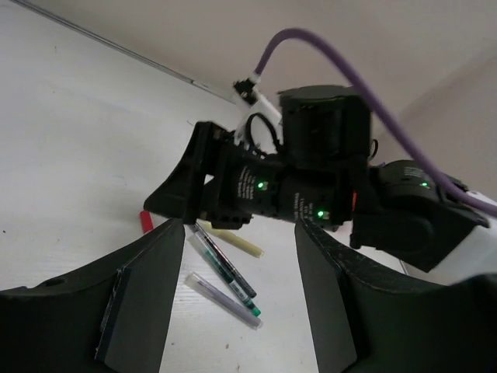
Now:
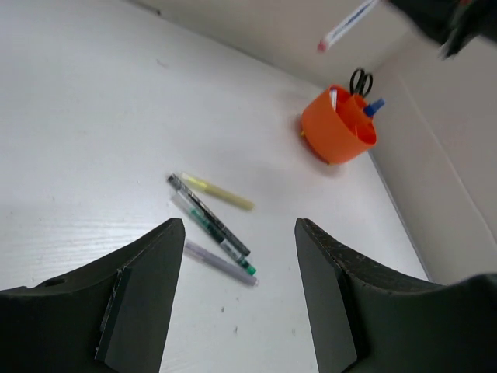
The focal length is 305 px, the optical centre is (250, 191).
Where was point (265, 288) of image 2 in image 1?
[268, 331]
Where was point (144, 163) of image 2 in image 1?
hidden
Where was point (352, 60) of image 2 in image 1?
hidden
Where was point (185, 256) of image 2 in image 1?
[197, 291]
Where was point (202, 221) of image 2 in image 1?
[214, 262]
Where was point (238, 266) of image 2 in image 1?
[244, 307]
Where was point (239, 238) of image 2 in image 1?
[247, 281]
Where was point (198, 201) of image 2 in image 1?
[212, 243]
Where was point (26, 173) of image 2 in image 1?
[74, 208]
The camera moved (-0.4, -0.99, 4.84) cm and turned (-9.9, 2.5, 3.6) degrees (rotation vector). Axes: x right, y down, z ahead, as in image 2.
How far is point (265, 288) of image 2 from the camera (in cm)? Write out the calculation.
Match in image 1: (268, 331)
Lens distortion: small
Corrected for the turn = (268, 331) rotated by (9.9, -2.5, -3.6) degrees = (261, 270)
Disparity in y = 270 − 288 = -18 px
Pixels from centre = 270 − 191 = 79 px
Depth = (focal length × move down − pixels from centre × move ahead) ÷ disparity = (305 × (-0.99) − 79 × 4.84) ÷ (-18) = (-301.95 − 382.36) ÷ (-18) = -684.31 ÷ (-18) = 38.0 cm
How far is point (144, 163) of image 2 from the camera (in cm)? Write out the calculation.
Match in image 1: hidden, so can't triangulate
Depth ≈ 36.4 cm
